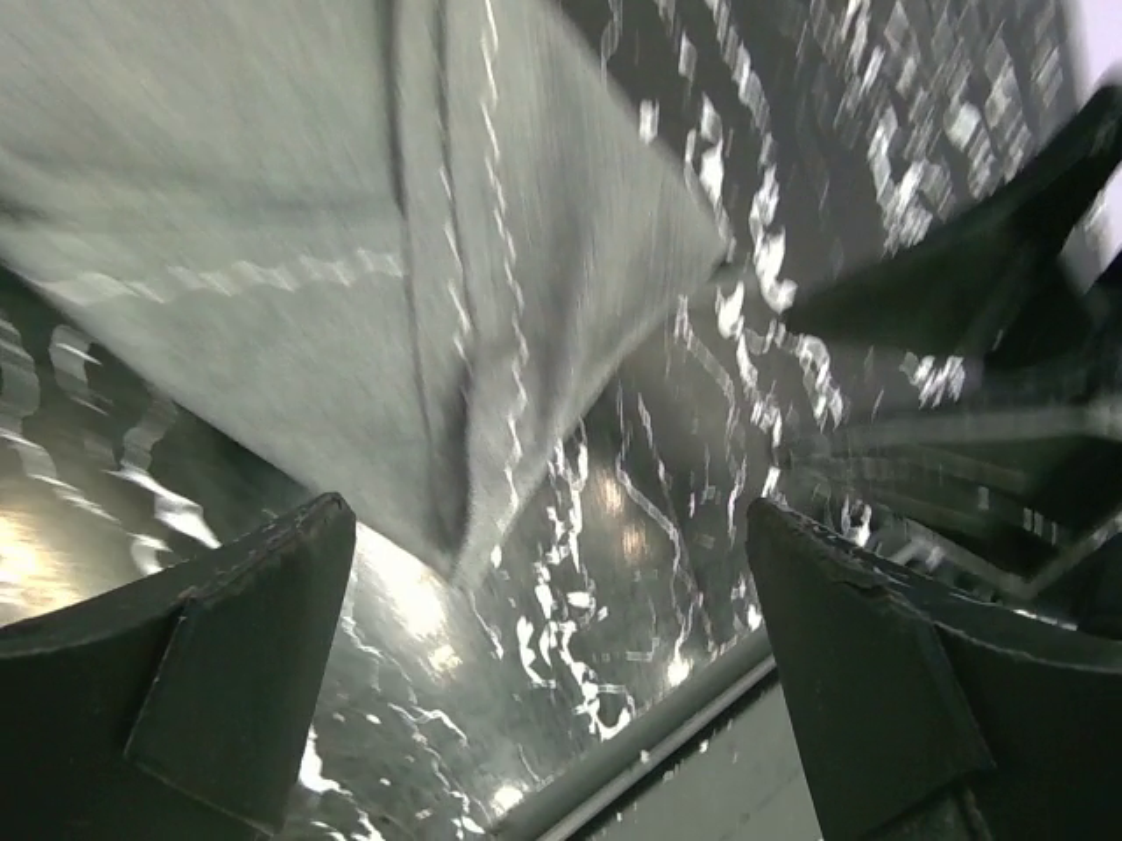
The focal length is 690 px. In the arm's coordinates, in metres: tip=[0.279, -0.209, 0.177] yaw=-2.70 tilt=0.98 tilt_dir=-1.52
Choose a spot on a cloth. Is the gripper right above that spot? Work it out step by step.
Cloth: pixel (383, 232)
Spot straight below the gripper: (373, 472)
Gap right in the image ~ 0.000 m
Gap up in the image ~ 0.098 m
Image right, in the arm's axes = (cos(yaw), sin(yaw)) = (cos(-2.70), sin(-2.70)) = (-0.904, -0.427)
Image up, in the arm's axes = (-sin(yaw), cos(yaw)) = (0.427, -0.904)
Move = gap right * image right + gap up * image up = 0.000 * (-0.904, -0.427) + 0.098 * (0.427, -0.904) = (0.042, -0.089) m
Goal = tip + move = (0.279, -0.209) + (0.042, -0.089) = (0.321, -0.298) m
Distance to move = sqrt(0.042**2 + (-0.089)**2) = 0.098 m
Lined up (within 0.02 m)? 0.098 >= 0.02, so no
